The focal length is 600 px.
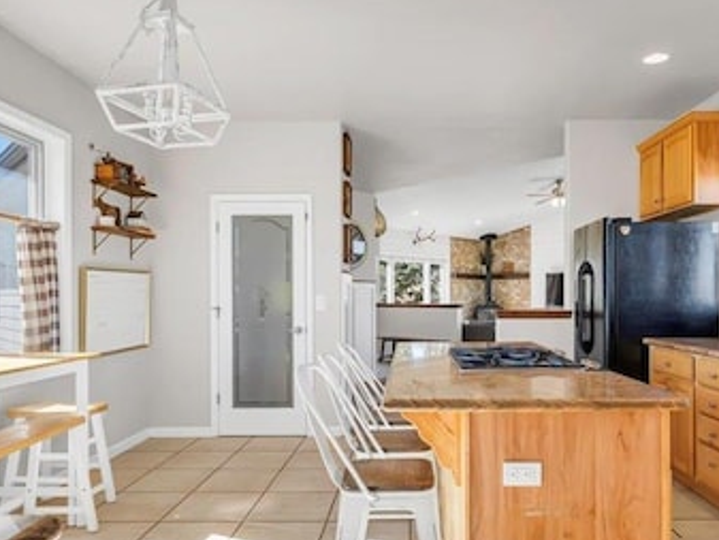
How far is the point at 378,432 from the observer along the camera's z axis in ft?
8.19

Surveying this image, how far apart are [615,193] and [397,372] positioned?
10.2 feet

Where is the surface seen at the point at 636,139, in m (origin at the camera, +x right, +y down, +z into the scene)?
(2.20, -1.02, 4.56)

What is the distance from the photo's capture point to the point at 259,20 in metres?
3.13

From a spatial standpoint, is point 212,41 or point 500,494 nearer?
point 500,494

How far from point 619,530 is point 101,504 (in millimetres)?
2876

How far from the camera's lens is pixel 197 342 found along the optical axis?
494 cm

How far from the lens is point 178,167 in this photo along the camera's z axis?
501 centimetres

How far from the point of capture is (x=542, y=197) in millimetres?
8713

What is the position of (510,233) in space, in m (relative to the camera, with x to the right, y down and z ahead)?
(3.52, -0.82, 13.47)

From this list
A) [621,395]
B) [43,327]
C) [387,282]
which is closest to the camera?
[621,395]

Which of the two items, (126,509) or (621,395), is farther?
(126,509)

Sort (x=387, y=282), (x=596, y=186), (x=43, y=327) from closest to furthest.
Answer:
(x=43, y=327), (x=596, y=186), (x=387, y=282)

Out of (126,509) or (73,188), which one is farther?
(73,188)

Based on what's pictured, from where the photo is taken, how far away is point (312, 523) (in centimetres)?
298

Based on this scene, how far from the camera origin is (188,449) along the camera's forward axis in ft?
14.9

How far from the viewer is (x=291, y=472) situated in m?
3.88

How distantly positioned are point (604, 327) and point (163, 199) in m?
3.52

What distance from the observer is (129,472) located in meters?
3.99

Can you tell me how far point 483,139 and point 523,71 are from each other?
1767 mm

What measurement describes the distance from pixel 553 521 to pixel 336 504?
1883 mm

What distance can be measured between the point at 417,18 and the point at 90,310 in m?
2.77

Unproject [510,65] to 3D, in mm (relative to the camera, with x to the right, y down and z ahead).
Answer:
(937, -1242, 3615)
